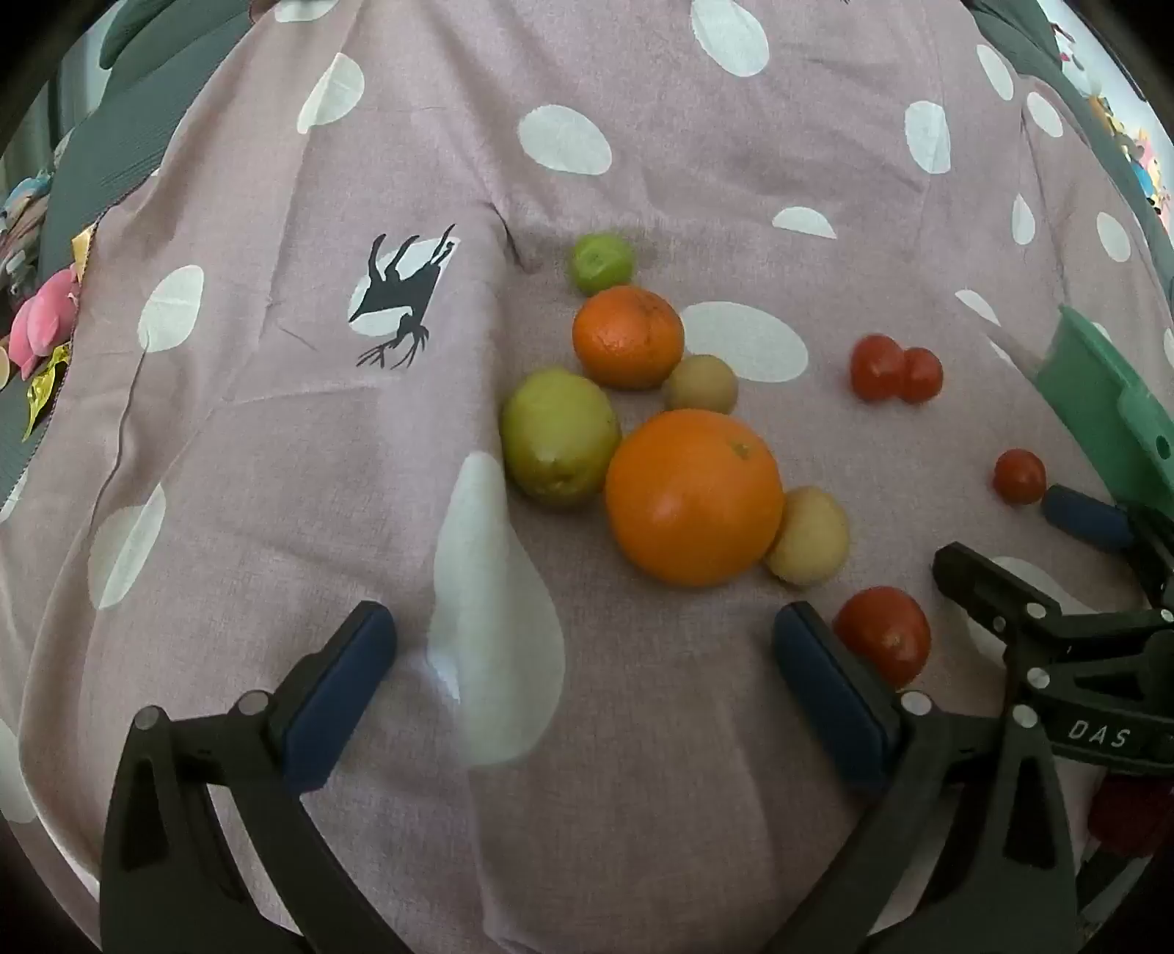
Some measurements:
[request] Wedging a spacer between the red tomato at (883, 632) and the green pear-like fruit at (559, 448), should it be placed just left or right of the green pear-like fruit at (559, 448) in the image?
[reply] right
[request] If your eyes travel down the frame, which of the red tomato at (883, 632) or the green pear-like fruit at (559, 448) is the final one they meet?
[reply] the red tomato
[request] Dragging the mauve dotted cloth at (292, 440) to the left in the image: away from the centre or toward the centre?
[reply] away from the centre
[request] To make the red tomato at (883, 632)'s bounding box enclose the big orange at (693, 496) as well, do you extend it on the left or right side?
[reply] left
